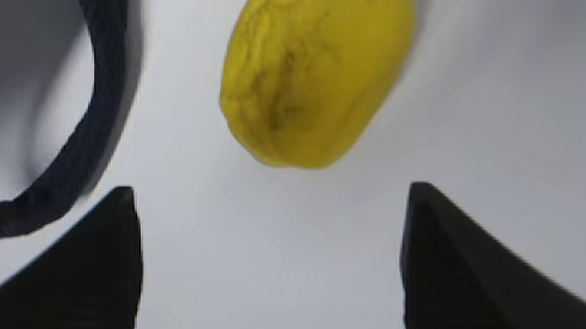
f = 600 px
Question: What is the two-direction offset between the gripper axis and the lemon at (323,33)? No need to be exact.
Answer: Move 1 centimeter right and 3 centimeters up.

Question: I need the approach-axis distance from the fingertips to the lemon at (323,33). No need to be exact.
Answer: That'd be 4 centimeters.

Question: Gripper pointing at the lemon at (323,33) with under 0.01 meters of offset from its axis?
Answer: No.

